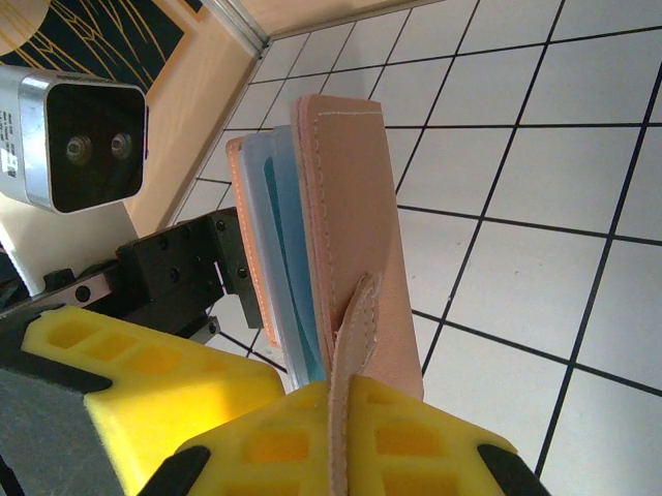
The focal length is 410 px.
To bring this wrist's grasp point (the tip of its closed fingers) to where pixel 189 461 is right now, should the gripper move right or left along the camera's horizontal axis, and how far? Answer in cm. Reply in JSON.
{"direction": "left", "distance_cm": 2.3}

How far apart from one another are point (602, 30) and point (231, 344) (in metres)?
0.496

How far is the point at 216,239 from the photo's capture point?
0.201 meters

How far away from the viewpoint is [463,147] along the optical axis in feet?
1.345

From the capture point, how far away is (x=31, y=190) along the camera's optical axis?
13.1 centimetres

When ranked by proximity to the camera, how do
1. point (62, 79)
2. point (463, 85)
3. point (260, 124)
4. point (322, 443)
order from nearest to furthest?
point (322, 443) < point (62, 79) < point (463, 85) < point (260, 124)

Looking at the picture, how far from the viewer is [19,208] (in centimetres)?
14.2

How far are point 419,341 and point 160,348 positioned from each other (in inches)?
11.26

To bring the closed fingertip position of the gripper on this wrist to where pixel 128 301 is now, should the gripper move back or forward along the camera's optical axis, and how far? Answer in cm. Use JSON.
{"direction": "forward", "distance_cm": 7.2}

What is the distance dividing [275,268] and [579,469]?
26.1 cm

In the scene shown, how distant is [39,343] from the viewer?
0.092m

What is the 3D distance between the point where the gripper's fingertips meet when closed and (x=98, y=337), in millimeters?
60

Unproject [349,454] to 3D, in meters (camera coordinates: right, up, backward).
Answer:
(0.003, -0.030, -0.061)

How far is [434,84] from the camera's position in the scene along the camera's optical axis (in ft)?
1.540

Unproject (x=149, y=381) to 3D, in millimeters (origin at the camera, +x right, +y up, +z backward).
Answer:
(-38, -27, -84)

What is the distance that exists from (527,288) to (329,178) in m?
0.276

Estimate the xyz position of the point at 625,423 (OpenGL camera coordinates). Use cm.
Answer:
(18.4, -10.7, -25.2)

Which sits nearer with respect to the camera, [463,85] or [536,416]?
[536,416]

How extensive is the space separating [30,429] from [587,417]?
0.300 meters

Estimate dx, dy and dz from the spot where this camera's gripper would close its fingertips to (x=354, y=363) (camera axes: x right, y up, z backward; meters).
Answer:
(0.003, 0.008, -0.003)

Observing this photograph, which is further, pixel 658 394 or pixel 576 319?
pixel 576 319

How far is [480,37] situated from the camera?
459 mm

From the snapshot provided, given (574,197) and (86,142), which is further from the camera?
(574,197)

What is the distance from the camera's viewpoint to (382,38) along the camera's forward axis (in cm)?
56.4

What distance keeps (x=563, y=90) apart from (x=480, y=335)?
0.789ft

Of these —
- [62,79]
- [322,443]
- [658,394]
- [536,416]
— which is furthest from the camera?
[536,416]

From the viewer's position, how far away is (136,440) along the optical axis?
7.9cm
